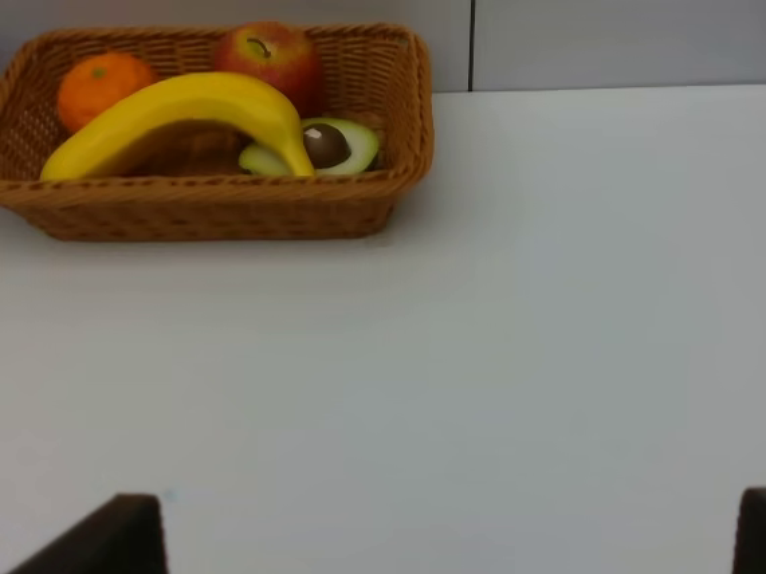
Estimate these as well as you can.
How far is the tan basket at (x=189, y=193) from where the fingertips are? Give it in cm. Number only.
36.8
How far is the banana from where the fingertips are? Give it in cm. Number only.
44.6
